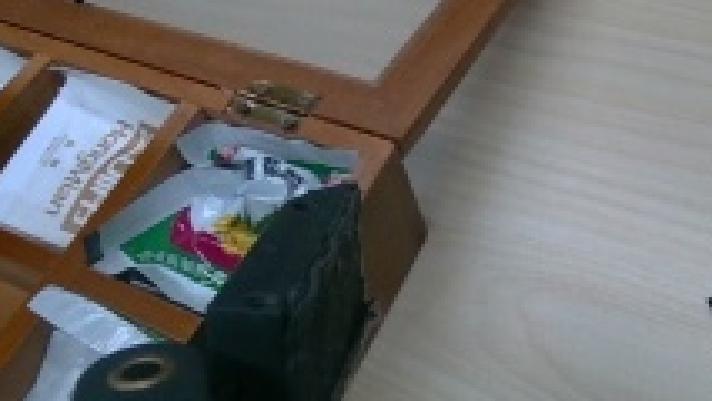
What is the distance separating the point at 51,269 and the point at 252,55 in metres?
0.086

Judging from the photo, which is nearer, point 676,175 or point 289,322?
point 289,322

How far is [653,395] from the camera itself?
0.195 meters

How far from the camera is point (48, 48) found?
0.844ft

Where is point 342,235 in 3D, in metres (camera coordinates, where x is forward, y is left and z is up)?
(0.093, 0.001, -0.004)

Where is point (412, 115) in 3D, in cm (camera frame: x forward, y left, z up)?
(20.6, -1.7, 2.4)

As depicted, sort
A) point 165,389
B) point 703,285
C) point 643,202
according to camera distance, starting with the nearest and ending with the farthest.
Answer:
point 165,389 → point 703,285 → point 643,202

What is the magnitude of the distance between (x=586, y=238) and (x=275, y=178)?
3.89 inches

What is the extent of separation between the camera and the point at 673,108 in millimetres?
242

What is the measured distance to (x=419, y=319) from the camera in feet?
0.746

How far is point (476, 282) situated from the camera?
22.9 centimetres

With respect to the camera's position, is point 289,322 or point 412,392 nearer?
point 289,322

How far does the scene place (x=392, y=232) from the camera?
0.709ft

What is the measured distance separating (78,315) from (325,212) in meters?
0.120

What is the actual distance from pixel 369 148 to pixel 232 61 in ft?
0.211

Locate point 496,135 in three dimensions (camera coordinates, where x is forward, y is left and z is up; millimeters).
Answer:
(256, -51, 23)

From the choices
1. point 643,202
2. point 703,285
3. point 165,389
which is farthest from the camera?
point 643,202

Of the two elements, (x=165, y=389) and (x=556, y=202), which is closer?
(x=165, y=389)

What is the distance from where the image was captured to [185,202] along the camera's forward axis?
217 mm

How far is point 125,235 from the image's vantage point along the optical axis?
21.0 centimetres

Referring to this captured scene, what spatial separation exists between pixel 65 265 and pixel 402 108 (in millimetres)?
98

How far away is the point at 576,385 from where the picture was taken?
20.3 centimetres

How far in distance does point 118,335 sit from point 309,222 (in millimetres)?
114
